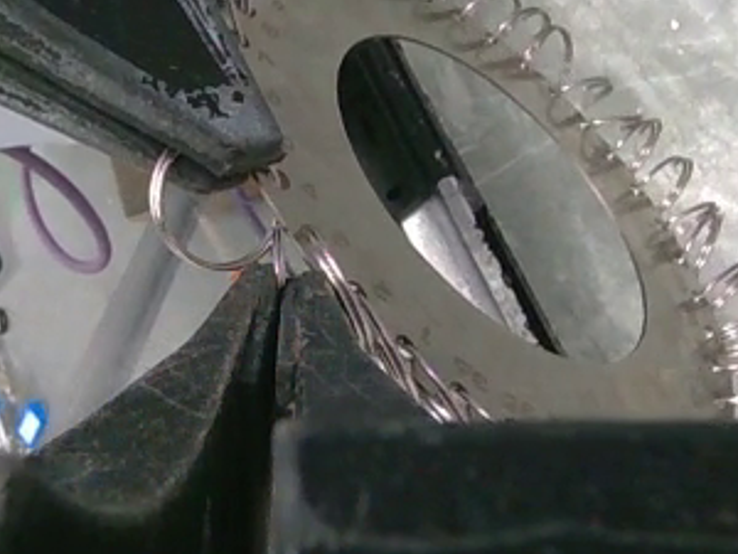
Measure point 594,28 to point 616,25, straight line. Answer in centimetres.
1.0 centimetres

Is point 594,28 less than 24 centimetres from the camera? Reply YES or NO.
NO

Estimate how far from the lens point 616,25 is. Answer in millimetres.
399 millimetres

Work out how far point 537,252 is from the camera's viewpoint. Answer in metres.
0.441 metres

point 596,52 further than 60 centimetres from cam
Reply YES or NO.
NO

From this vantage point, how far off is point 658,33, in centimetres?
38.8 centimetres

